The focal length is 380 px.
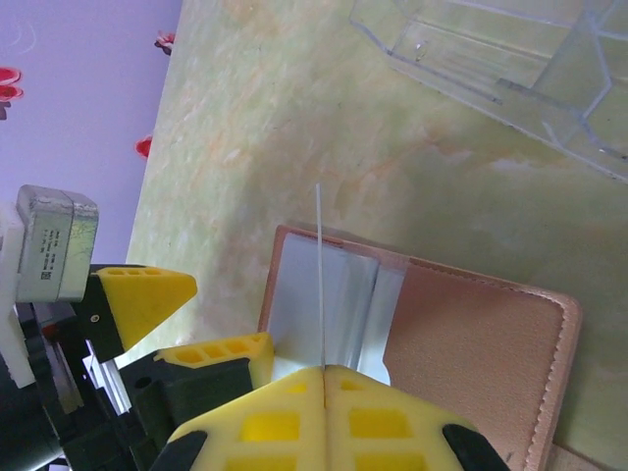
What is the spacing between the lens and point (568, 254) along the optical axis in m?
0.11

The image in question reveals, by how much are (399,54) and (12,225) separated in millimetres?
178

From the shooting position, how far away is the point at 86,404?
159 millimetres

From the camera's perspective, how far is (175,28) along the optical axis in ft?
2.05

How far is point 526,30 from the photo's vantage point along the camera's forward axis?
0.13 metres

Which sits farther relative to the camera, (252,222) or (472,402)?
(252,222)

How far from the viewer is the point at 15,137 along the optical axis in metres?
0.53

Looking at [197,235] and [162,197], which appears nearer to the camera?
[197,235]

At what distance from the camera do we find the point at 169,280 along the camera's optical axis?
26.0cm

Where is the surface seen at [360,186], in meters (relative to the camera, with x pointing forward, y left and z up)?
(0.188, -0.022, 0.024)

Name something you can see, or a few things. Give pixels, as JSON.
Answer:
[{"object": "clear hard plastic compartmented tray", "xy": [491, 70]}]

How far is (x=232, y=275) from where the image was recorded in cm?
27.9

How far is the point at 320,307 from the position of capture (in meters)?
0.18

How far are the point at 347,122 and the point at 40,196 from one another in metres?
0.14

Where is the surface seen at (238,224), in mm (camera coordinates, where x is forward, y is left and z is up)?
(284, 58, 9)

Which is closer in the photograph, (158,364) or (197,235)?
(158,364)

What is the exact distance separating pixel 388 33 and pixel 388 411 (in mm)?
183

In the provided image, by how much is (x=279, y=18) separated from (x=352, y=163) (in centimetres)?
17.1
